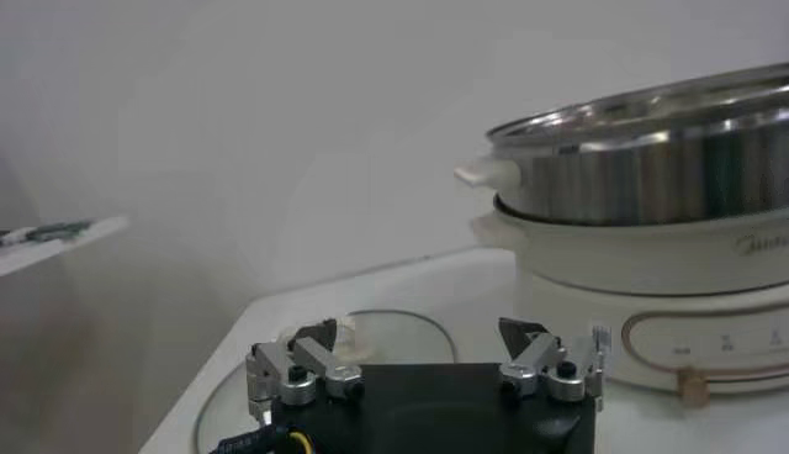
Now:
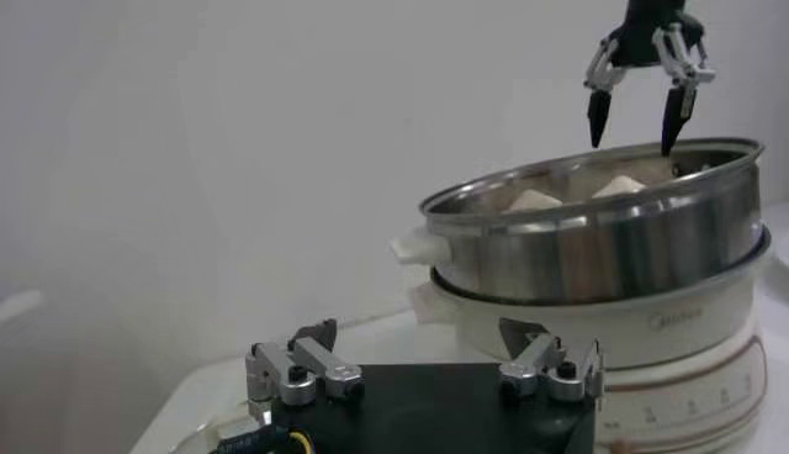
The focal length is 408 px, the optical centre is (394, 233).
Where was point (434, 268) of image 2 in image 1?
[498, 196]
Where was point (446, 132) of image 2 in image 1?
[512, 70]
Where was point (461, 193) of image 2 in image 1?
[530, 126]
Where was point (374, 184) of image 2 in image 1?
[435, 126]
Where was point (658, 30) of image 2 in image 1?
out of view
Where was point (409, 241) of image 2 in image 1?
[476, 166]
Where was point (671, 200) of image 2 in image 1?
[773, 112]
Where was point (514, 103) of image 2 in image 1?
[588, 36]
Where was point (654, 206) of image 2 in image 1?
[751, 120]
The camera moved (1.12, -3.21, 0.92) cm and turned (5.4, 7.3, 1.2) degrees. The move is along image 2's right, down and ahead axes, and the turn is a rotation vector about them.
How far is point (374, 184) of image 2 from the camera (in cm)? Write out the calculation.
Match in image 1: (435, 126)
Lens distortion: small
Corrected for the turn = (435, 126) rotated by (-5.4, -7.3, -1.2) degrees = (381, 166)
Shift in y = 166 - 184 = -18 px
Pixels from centre = 166 - 233 = -67 px
Depth = (focal length · move down - pixels from centre · move ahead) / shift = (408 · (-3.21) - (-67) · 0.92) / (-18) = (-1309.68 - (-61.64)) / (-18) = -1248.04 / (-18) = 69.3 cm
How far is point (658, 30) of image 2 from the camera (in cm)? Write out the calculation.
Match in image 1: out of view, so can't triangulate
Depth by eye ≈ 37.4 cm
